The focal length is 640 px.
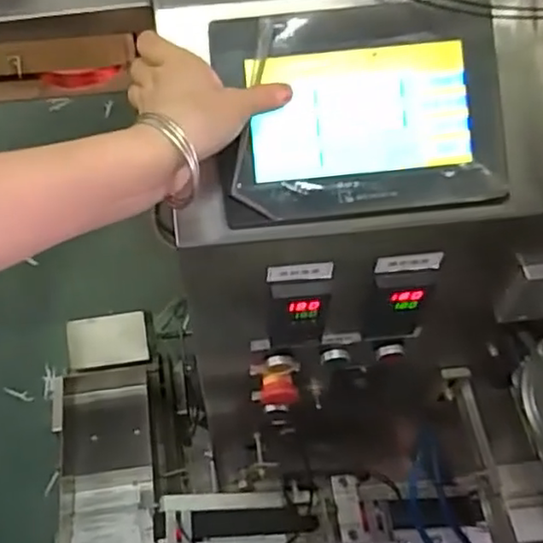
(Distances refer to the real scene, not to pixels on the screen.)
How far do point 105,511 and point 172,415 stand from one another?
0.175 metres

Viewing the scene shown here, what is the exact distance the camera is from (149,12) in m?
0.454

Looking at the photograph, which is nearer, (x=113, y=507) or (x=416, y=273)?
(x=416, y=273)

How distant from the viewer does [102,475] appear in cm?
98.2

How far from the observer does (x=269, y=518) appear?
0.862 metres

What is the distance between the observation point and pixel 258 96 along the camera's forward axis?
0.429 meters

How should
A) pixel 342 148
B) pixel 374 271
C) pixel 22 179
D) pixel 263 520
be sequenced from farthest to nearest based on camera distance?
1. pixel 263 520
2. pixel 374 271
3. pixel 342 148
4. pixel 22 179

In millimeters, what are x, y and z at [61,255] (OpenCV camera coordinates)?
(-493, -39, 1462)

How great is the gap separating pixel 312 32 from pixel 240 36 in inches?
1.99

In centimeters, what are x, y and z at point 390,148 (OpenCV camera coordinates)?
(8.4, -8.8, 46.2)

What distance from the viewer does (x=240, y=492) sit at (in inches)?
34.52

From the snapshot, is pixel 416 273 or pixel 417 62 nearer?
pixel 417 62

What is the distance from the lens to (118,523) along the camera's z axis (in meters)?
0.930

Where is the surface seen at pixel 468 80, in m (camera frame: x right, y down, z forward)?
(0.138, -0.136, 0.461)

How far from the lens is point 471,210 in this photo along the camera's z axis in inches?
18.58

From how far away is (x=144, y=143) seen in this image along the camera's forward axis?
36.0cm

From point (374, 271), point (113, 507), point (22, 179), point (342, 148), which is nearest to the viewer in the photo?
point (22, 179)

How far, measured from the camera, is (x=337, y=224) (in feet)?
1.519

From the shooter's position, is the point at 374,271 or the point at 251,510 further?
the point at 251,510

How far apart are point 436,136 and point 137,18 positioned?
235mm

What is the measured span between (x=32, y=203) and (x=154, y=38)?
163 mm

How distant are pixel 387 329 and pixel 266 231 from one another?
20.0 centimetres

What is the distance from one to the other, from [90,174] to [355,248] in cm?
22.0
